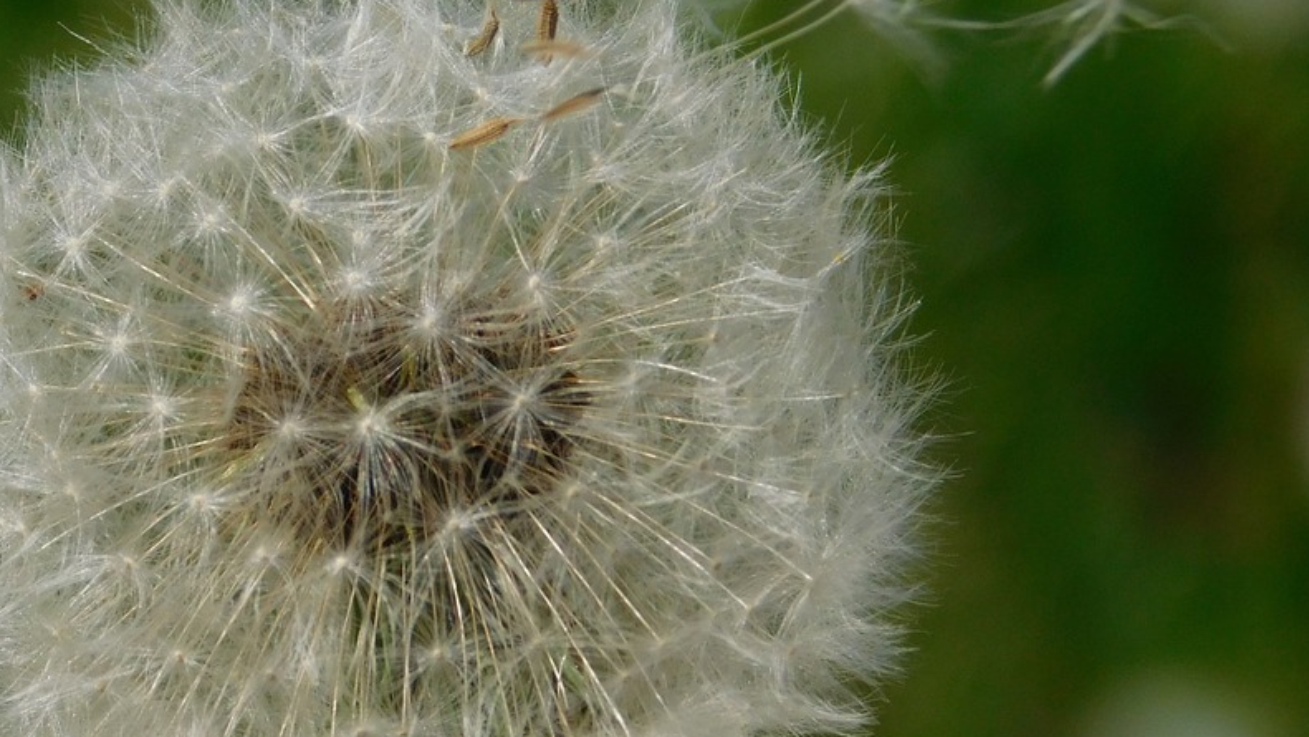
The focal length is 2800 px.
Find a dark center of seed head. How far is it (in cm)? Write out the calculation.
Location: (406, 418)
Edge pixels: (229, 452), (584, 390)
Apparent size = √((584 - 229)² + (452 - 390)²) = 360 px
Real size ≈ 1.5 cm
Distance from the camera = focal length · real size / apparent size = 2800 · 1.5 / 360 = 11.7 cm
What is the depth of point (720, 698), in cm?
11.0
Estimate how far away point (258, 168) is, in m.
0.120
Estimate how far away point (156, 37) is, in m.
0.126
